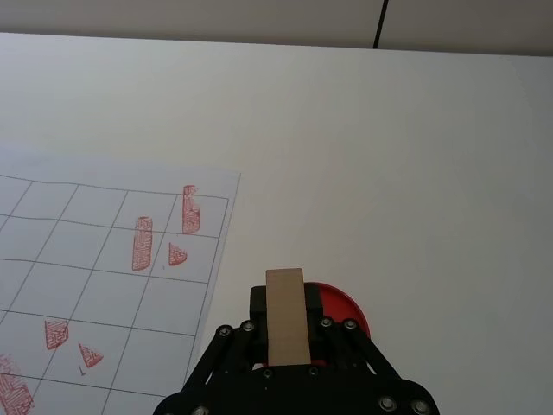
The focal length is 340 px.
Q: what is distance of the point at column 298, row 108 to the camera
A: Somewhere near 309 mm.
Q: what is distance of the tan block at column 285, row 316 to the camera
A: Somewhere near 150 mm.
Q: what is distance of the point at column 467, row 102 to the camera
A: Somewhere near 310 mm.
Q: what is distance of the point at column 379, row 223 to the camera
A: Somewhere near 254 mm.
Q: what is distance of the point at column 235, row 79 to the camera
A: Somewhere near 329 mm.
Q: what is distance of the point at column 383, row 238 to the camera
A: Somewhere near 248 mm.
